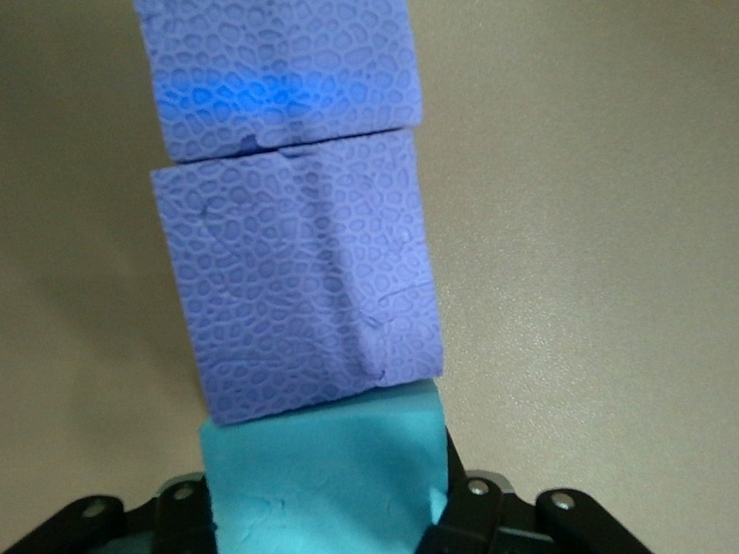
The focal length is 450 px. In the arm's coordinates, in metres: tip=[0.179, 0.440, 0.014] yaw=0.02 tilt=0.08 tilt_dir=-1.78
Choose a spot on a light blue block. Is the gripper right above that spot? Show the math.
Light blue block: at (323, 473)
Where the gripper would land: (342, 441)
Offset right in the picture ≈ -0.002 m
Offset up in the picture ≈ 0.018 m (as if seen from straight overhead; perspective puts the point's pixel below the landing spot)
Picture right, in the arm's axes = (cos(yaw), sin(yaw)) = (cos(0.02), sin(0.02)) = (1.000, 0.020)
Picture up, in the arm's axes = (-sin(yaw), cos(yaw)) = (-0.020, 1.000)
Move = offset right · picture right + offset up · picture up = -0.002 · (1.000, 0.020) + 0.018 · (-0.020, 1.000) = (-0.002, 0.018) m
Goal = tip + move = (0.179, 0.440) + (-0.002, 0.018) = (0.177, 0.458) m
Length of the move = √((-0.002)² + 0.018²) = 0.018 m
Lined up (within 0.02 m)? 0.018 < 0.02, so yes
